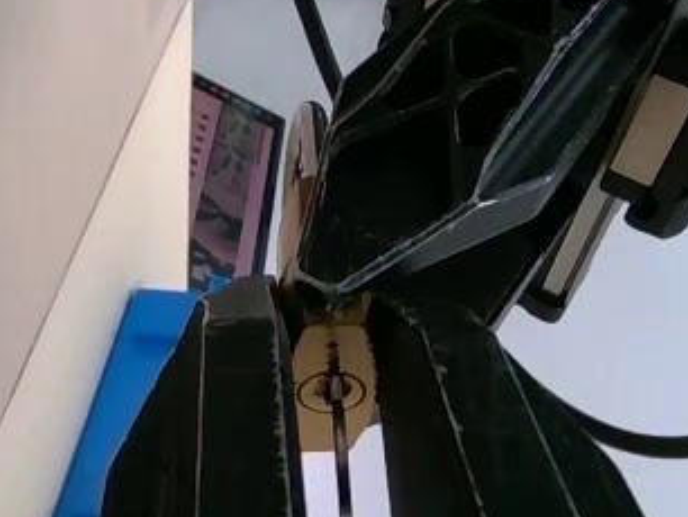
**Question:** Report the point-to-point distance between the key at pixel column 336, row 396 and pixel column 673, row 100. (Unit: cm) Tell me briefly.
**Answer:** approx 7.5 cm

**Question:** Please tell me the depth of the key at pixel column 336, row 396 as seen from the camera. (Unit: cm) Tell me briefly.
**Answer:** It's 9.6 cm away.

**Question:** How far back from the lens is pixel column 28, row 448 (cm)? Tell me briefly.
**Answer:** It's roughly 37.6 cm from the lens.

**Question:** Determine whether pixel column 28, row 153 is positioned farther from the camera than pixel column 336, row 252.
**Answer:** yes

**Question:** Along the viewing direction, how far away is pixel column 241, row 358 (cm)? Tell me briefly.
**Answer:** The depth is 8.1 cm.

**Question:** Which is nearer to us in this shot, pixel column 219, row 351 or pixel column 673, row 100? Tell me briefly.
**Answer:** Looks like pixel column 219, row 351.

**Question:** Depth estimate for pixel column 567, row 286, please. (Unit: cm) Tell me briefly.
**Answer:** Its depth is about 17.0 cm.

